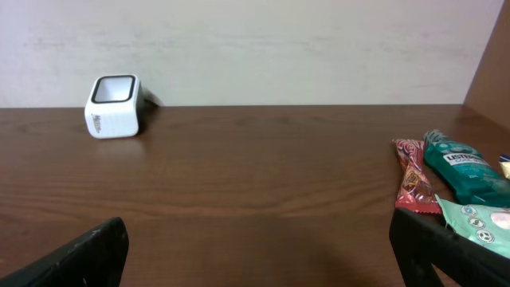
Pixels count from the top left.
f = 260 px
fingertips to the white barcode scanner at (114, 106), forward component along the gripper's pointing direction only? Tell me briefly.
I'd say 36.6 centimetres.
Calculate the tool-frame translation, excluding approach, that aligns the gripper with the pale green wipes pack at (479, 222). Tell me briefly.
Go 23.8 centimetres to the right and 11.8 centimetres down.
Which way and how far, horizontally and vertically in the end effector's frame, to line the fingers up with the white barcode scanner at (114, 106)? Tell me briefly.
You'd move 24.7 centimetres to the left and 5.9 centimetres down.
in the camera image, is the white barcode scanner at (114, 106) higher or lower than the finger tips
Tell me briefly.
In the camera image, the white barcode scanner at (114, 106) appears higher than the finger tips.
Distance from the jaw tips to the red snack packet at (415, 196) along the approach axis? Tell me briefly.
About 19.7 centimetres, forward only.
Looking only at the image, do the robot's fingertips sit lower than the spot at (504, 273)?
No.
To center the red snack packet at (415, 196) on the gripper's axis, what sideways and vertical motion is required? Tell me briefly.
Move 20.5 centimetres to the right and 12.6 centimetres down.
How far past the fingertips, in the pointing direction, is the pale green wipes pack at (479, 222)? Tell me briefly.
Estimated 14.0 centimetres.
